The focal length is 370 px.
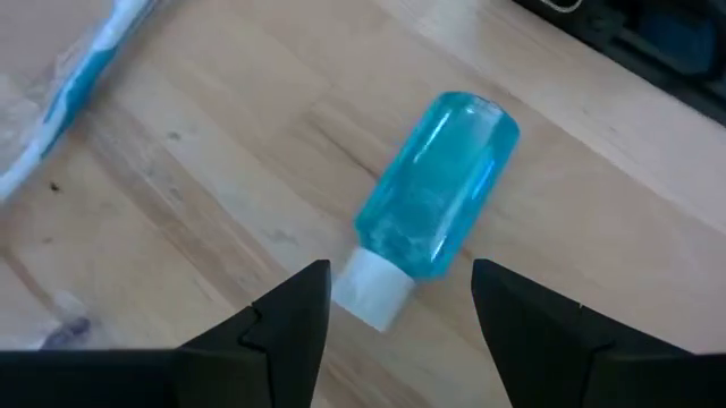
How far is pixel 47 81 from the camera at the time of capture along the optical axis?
0.543 ft

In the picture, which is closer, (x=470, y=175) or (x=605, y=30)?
(x=470, y=175)

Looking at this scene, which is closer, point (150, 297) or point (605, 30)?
point (150, 297)

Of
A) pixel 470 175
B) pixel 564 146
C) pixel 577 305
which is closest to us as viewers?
pixel 577 305

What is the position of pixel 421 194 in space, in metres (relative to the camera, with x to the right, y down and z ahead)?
(0.019, -0.004, 0.124)

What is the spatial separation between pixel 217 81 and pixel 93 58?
5.4 centimetres

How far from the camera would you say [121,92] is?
163mm

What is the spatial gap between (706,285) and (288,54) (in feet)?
0.621

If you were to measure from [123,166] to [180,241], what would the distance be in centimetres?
4.4

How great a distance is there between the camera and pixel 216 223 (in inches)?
5.63

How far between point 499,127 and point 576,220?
4.8cm

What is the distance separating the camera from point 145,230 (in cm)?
14.3

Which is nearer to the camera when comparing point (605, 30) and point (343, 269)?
point (343, 269)

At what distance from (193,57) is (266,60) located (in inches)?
1.34

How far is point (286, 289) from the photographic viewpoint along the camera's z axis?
8.4 cm

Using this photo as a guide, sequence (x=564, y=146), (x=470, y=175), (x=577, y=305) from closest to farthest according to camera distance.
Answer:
(x=577, y=305) < (x=470, y=175) < (x=564, y=146)

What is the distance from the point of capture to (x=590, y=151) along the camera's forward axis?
0.489ft

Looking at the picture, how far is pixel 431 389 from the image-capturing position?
0.406 feet

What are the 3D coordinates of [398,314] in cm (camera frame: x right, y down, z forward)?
(1.2, 3.8, 13.1)

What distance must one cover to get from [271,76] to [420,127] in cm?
7.4

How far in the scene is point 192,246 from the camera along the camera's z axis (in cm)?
14.0

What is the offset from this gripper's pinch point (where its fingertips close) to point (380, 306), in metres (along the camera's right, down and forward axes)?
(-0.005, 0.013, 0.010)

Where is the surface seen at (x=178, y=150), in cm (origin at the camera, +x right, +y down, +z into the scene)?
(-7.8, -2.4, 15.3)

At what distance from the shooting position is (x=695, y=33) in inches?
5.93

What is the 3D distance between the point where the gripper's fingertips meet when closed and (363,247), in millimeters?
19

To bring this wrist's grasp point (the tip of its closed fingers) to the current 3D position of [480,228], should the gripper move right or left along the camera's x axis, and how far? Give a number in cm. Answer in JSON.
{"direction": "right", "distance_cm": 3.4}

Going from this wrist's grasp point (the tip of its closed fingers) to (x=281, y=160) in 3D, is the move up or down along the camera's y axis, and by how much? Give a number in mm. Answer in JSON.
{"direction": "up", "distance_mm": 38}
